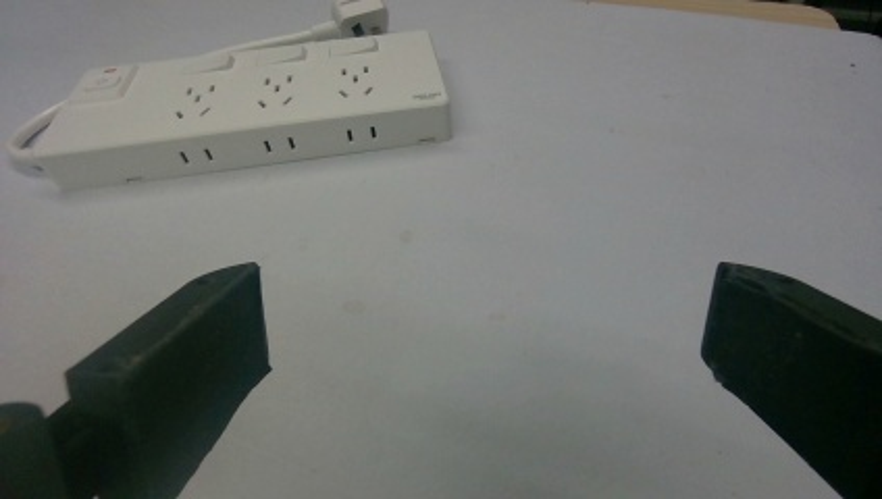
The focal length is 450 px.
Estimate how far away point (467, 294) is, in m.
0.188
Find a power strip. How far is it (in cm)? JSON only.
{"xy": [250, 107], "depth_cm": 24.0}
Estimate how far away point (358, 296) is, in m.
0.189
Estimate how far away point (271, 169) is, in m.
0.245
